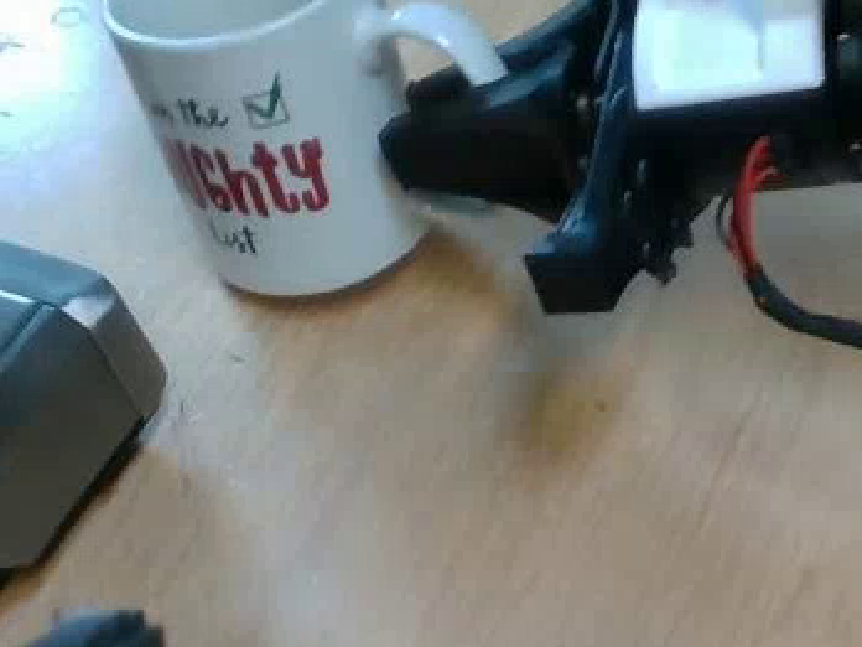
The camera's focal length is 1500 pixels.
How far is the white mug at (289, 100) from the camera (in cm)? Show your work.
Real size: about 10.2 cm
Edges: (166, 156), (470, 18)
Apparent size = sqrt((470 - 166)^2 + (156 - 18)^2) = 334 px
Depth = focal length * real size / apparent size = 1500 * 10.2 / 334 = 45.8 cm
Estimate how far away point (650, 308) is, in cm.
50.3
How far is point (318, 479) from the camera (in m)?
0.449
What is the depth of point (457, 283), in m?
0.508
